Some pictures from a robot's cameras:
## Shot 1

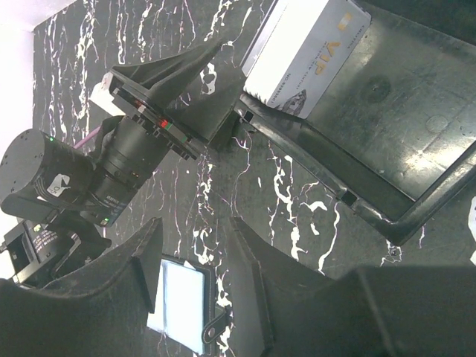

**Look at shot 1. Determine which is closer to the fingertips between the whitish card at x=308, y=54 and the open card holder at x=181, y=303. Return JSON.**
{"result": "whitish card"}

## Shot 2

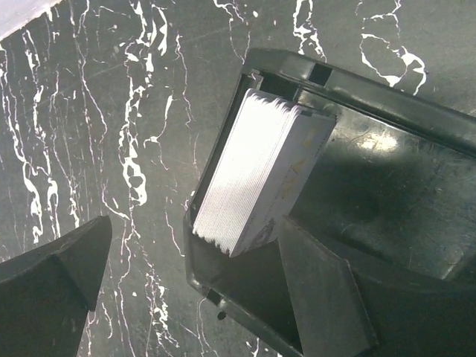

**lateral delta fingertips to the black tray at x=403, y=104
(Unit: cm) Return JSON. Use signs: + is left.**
{"left_cm": -7.1}

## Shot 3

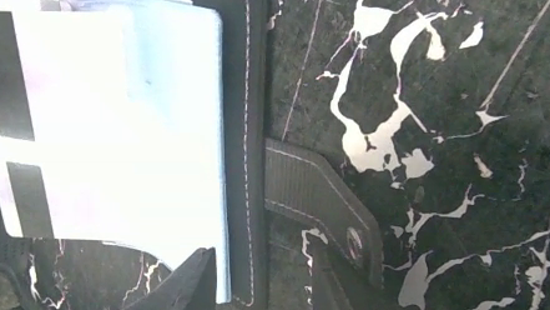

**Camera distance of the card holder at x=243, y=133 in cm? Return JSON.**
{"result_cm": 15.6}

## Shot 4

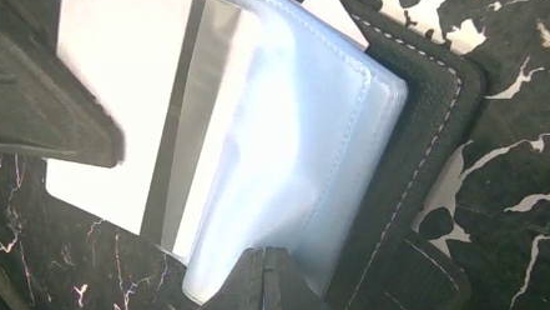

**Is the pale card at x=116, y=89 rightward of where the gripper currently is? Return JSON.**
{"result": false}

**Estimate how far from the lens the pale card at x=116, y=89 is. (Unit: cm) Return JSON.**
{"result_cm": 16.1}

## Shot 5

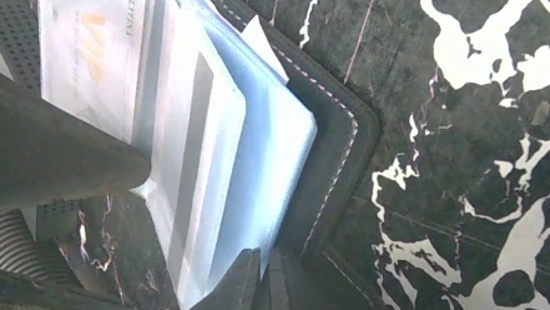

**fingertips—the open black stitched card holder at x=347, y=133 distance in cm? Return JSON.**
{"result_cm": 4.7}

